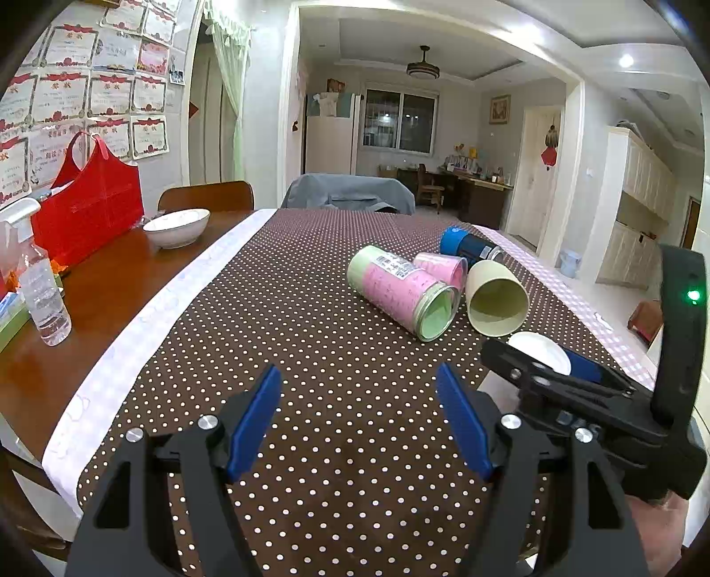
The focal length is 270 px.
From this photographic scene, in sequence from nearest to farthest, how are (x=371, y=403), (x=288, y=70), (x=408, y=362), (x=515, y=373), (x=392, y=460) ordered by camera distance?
(x=515, y=373)
(x=392, y=460)
(x=371, y=403)
(x=408, y=362)
(x=288, y=70)

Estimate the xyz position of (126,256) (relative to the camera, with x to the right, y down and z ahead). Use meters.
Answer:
(-0.526, -0.094, 0.457)

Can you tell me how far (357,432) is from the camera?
192 mm

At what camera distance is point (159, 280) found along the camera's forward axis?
1.222 feet

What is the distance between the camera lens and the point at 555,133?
8.077 feet

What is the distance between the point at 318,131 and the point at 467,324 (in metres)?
3.79

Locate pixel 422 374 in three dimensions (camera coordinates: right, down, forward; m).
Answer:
(0.064, 0.074, 0.251)

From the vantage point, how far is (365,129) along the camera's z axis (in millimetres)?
4275

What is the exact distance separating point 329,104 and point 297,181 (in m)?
3.03

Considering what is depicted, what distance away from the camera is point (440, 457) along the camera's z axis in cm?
17.3

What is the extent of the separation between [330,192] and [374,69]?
449.7 cm

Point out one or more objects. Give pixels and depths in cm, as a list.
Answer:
- white bowl (177,227): 46.0 cm

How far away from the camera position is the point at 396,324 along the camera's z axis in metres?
0.32

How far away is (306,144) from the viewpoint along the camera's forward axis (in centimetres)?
334.3

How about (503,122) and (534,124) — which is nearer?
(534,124)

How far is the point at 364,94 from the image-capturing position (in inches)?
152.89

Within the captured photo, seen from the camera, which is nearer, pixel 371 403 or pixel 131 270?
pixel 371 403

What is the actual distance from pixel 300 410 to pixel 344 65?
5.18 m
